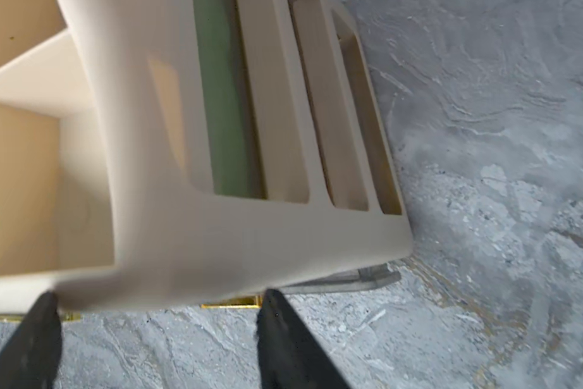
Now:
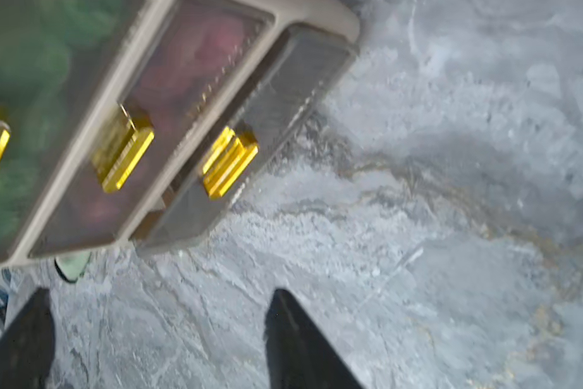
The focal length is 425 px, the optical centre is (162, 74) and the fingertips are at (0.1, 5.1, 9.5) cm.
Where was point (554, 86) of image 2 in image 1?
[501, 185]
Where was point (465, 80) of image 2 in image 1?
[432, 169]
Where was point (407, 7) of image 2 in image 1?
[388, 100]
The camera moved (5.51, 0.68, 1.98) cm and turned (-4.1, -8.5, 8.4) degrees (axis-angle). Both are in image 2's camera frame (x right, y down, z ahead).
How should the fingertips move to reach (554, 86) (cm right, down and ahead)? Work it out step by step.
In image 1: (501, 185)
Lens distortion: small
With the camera's turn undone = (501, 185) rotated by (4.1, 8.5, -8.4) degrees = (626, 105)
Shift in x = 626 - 554 = 72 px
Pixels from centre = 626 - 162 = 464 px
Depth = (focal length * move right - pixels from centre * move ahead) / shift = (425 * 5.51 - 464 * 1.98) / 72 = (2341.75 - 918.72) / 72 = 1423.03 / 72 = 19.8 cm
Right of the camera = (x - centre x) * depth / focal length = (554 - 162) * 19.8 / 425 = 18.3 cm
Down from the camera = (y - centre y) * depth / focal length = (86 - 74) * 19.8 / 425 = 0.6 cm
From the fingertips = (right, down, depth) - fingertips = (18.3, 0.6, 19.8) - (0.1, 5.1, 9.5) = (18.2, -4.5, 10.3) cm
Is that point where the fingertips would close? no
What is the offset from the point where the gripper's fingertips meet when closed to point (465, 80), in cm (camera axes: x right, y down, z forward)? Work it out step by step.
In image 1: (432, 169)
Lens distortion: small
With the camera's turn undone = (432, 169) rotated by (4.1, 8.5, -8.4) degrees = (537, 97)
Shift in x = 537 - 465 = 72 px
Pixels from centre = 537 - 162 = 375 px
Depth = (focal length * move right - pixels from centre * move ahead) / shift = (425 * 5.51 - 375 * 1.98) / 72 = (2341.75 - 742.5) / 72 = 1599.25 / 72 = 22.2 cm
Right of the camera = (x - centre x) * depth / focal length = (465 - 162) * 22.2 / 425 = 15.8 cm
Down from the camera = (y - centre y) * depth / focal length = (80 - 74) * 22.2 / 425 = 0.3 cm
From the fingertips = (right, down, depth) - fingertips = (15.8, 0.3, 22.2) - (0.1, 5.1, 9.5) = (15.7, -4.8, 12.7) cm
Is that point where the fingertips would close? no
